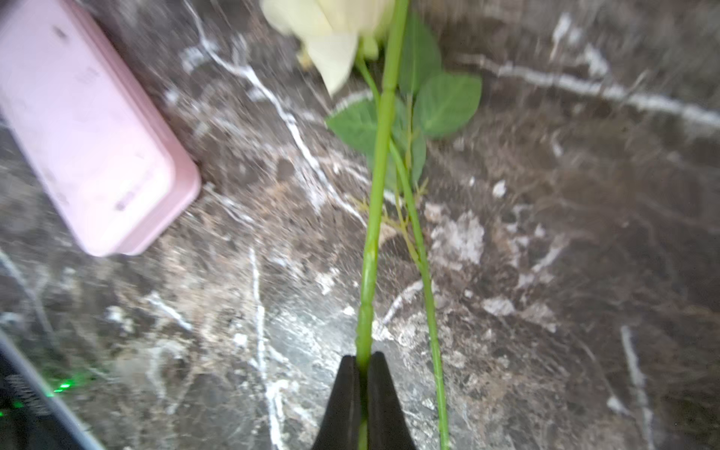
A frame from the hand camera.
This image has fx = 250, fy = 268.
Tell me how far it is between the pink tray at <89, 128> and the spot at <232, 70>. Use cm.
Answer:
10.5cm
Tell me how far it is between the spot at <331, 254> and the spot at <527, 198>. Use cm.
Answer:
13.2cm
Tell me how far it is between the spot at <630, 315> and the spot at <638, 195>. Use cm.
Answer:
6.7cm
Tell me how far it is between the spot at <267, 206> and the spot at <609, 314>. Use cm.
Answer:
22.8cm
Out of the spot at <630, 315> and the pink tray at <89, 128>, which is closer in?
Answer:
the spot at <630, 315>
Depth estimate for the spot at <527, 198>, please. Use cm.
Answer:
16.0cm
Can you tell if the spot at <267, 206> is more than 28cm away from the camera?
Answer:
no
What's the camera's distance to the spot at <331, 254>? Use cm.
Answer:
17.6cm
